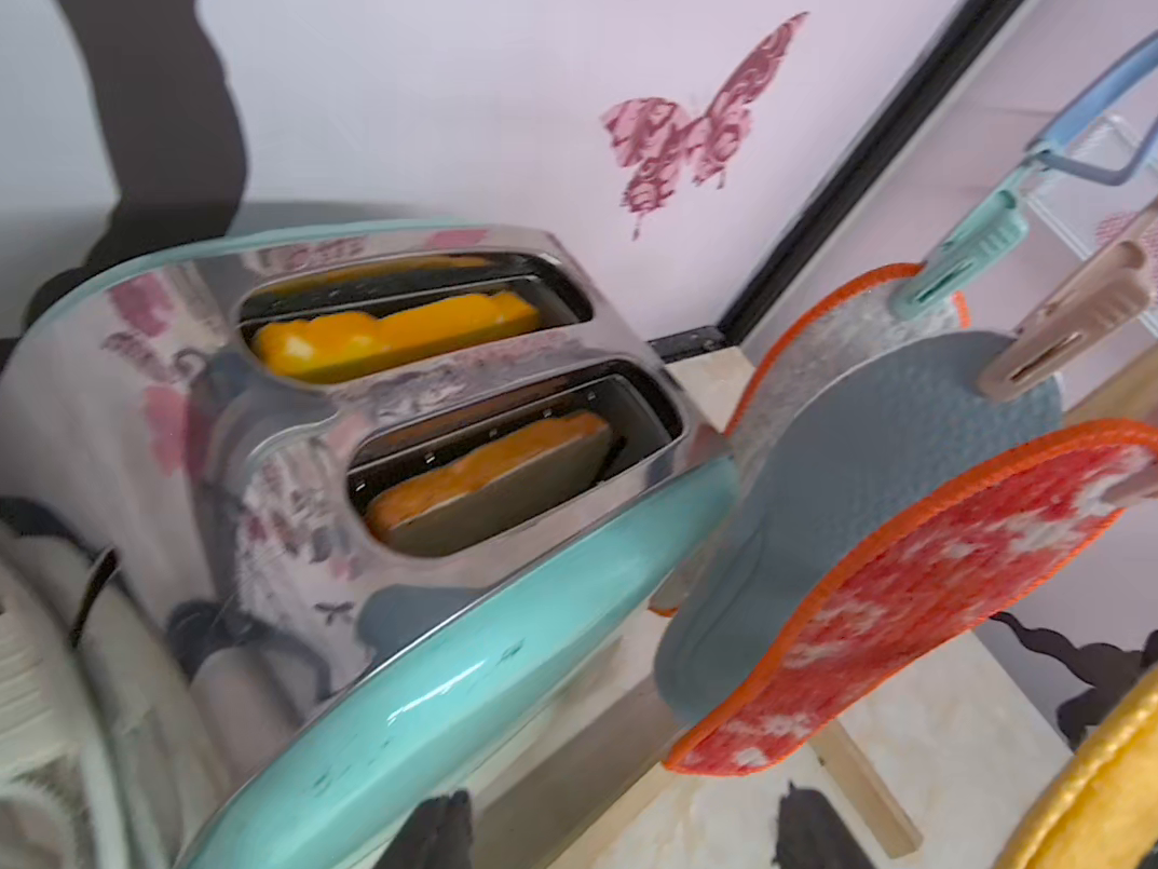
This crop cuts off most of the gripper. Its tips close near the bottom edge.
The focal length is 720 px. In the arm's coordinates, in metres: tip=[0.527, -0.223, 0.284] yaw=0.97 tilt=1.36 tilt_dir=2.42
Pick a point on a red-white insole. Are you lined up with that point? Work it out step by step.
Red-white insole: pixel (914, 612)
Spot straight below the gripper: below the picture
Error right in the picture ≈ 0.131 m
Error up in the picture ≈ 0.102 m
Picture right, in the arm's axes = (cos(yaw), sin(yaw)) = (cos(0.97), sin(0.97)) = (0.565, 0.825)
Picture up, in the arm's axes = (-sin(yaw), cos(yaw)) = (-0.825, 0.565)
Move = error right * picture right + error up * picture up = 0.131 * (0.565, 0.825) + 0.102 * (-0.825, 0.565) = (-0.010, 0.166) m
New position = tip + move = (0.527, -0.223) + (-0.010, 0.166) = (0.517, -0.057) m
Length of the move = sqrt((-0.010)^2 + 0.166^2) = 0.166 m
Lined up (within 0.02 m)? 0.166 >= 0.02, so no
